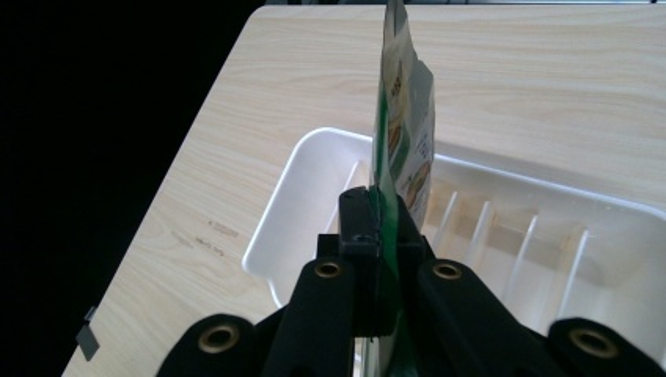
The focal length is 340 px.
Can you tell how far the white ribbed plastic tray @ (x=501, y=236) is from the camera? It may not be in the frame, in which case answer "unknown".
about 0.260 m
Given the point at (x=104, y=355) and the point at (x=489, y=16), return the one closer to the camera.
the point at (x=489, y=16)
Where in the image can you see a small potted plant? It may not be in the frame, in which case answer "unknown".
unknown
